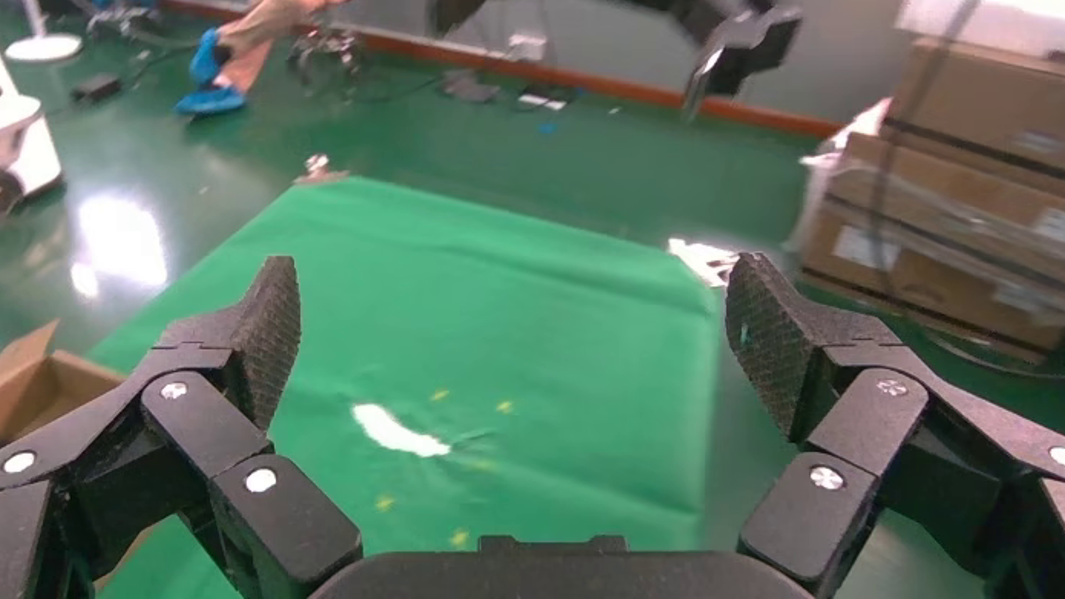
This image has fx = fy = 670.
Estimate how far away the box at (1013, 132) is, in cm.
147.1
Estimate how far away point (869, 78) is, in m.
2.67
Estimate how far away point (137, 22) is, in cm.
365.5
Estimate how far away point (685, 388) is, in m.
0.66
